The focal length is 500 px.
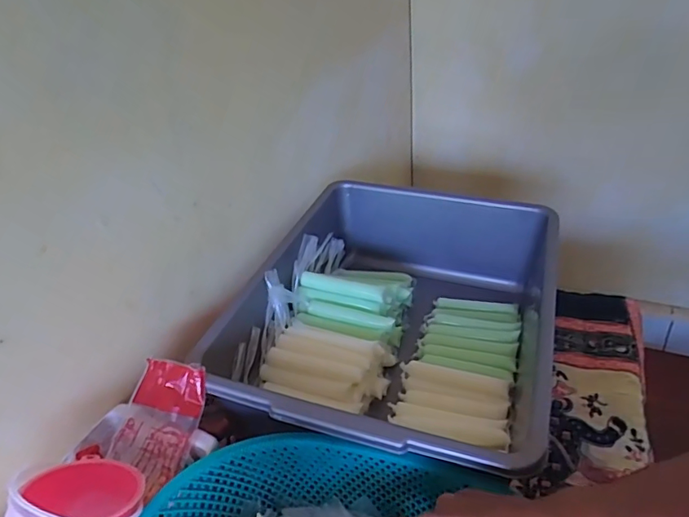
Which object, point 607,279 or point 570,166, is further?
point 607,279

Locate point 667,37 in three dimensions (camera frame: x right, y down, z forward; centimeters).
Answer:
(47.5, -32.6, 74.0)

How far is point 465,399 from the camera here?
50.2cm

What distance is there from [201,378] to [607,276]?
3.157 feet

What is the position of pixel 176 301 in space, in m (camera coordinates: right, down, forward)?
(-0.170, 0.043, 0.507)

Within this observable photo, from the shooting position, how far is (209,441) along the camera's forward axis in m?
0.412

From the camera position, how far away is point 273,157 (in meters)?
0.676

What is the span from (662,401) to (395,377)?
648 millimetres

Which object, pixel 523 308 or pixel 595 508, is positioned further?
pixel 523 308

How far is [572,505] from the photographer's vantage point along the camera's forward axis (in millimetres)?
295

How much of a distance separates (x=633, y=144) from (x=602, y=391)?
0.579 meters

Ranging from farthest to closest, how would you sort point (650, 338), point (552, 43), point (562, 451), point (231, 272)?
point (650, 338), point (552, 43), point (231, 272), point (562, 451)

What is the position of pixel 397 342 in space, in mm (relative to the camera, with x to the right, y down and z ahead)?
(63, 100, 597)

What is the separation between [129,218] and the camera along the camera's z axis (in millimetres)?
435

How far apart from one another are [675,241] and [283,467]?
94.6cm

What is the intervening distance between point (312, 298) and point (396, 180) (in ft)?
2.119

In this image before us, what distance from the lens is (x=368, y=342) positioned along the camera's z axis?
523mm

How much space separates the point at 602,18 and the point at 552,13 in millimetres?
72

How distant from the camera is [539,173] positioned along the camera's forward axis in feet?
3.383

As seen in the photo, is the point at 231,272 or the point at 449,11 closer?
the point at 231,272

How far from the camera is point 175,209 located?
48.2 centimetres

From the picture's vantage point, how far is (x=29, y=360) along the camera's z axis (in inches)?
14.56

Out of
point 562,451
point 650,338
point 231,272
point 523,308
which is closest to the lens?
point 562,451
